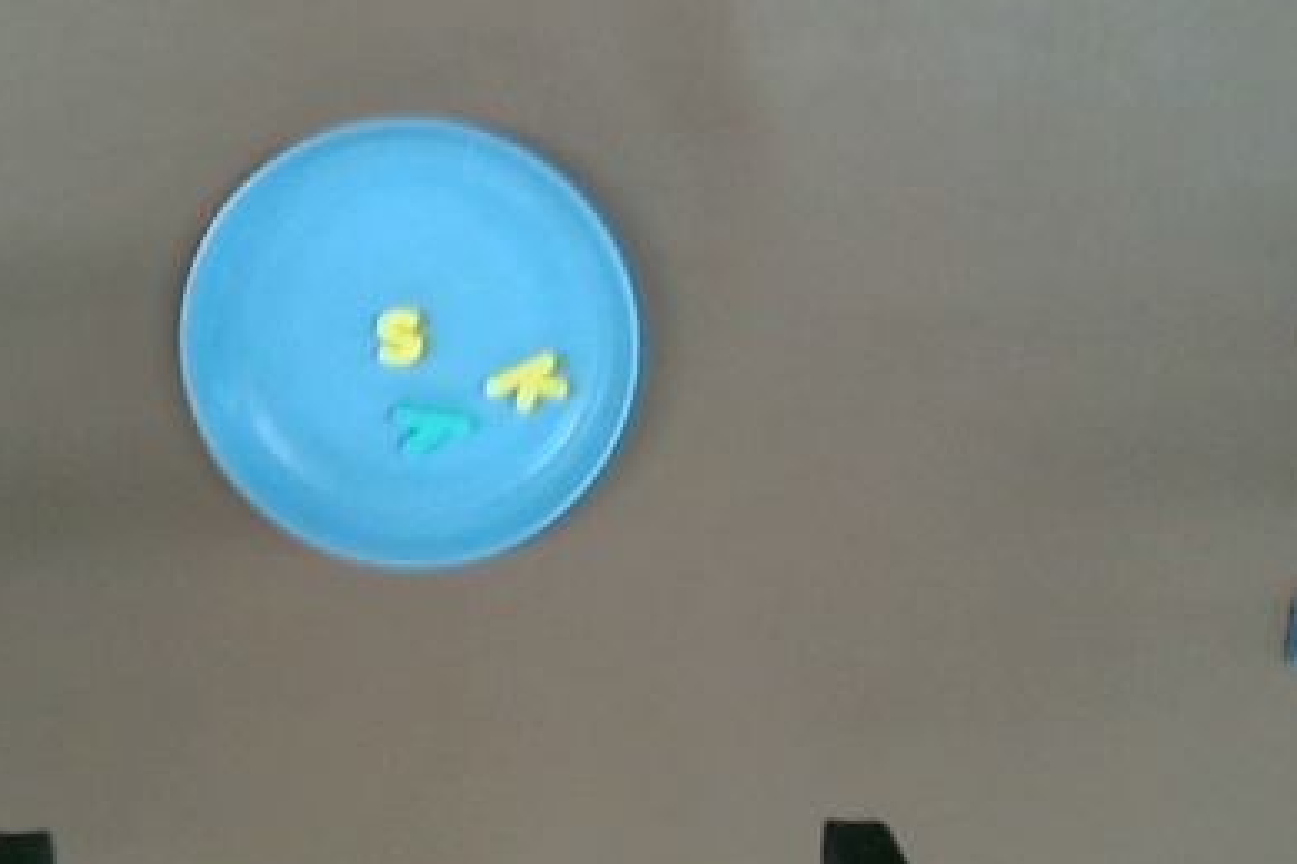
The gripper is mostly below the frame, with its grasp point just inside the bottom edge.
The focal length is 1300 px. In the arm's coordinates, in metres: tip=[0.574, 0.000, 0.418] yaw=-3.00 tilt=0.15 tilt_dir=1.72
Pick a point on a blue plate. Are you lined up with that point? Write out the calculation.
Blue plate: pixel (408, 345)
Spot straight below the gripper: (501, 280)
Error right in the picture ≈ -0.042 m
Error up in the picture ≈ -0.027 m
Picture right, in the arm's axes = (cos(yaw), sin(yaw)) = (cos(-3.00), sin(-3.00)) = (-0.990, -0.141)
Picture up, in the arm's axes = (-sin(yaw), cos(yaw)) = (0.141, -0.990)
Move = error right × picture right + error up × picture up = -0.042 × (-0.990, -0.141) + (-0.027) × (0.141, -0.990) = (0.038, 0.033) m
New position = tip + move = (0.574, 0.000) + (0.038, 0.033) = (0.612, 0.033) m
Distance to move = √(0.038² + 0.033²) = 0.050 m
Lined up (within 0.02 m)? 0.050 ≥ 0.02, so no
